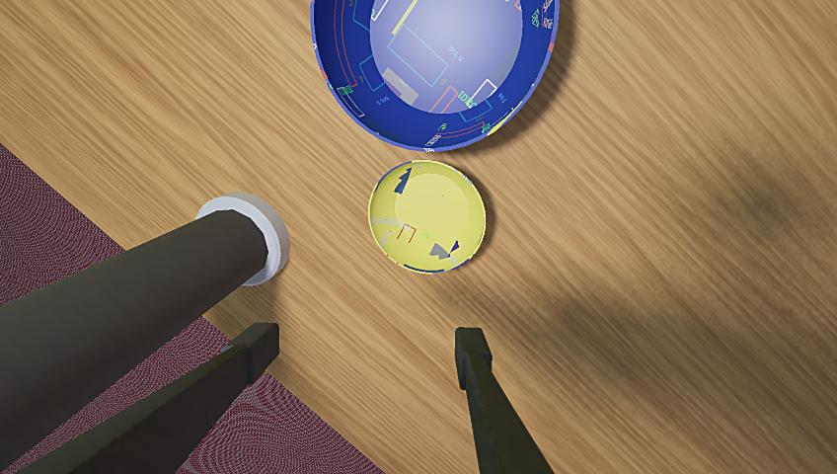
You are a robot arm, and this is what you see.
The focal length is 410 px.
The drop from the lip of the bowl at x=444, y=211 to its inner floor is 2.3 cm.
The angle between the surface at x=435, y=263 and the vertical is 28 deg.
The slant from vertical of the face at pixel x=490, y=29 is 90 deg.
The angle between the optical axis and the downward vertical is 25 deg.
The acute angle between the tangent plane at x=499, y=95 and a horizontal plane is 62 deg.
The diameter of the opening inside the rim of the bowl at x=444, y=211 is 9.0 cm.
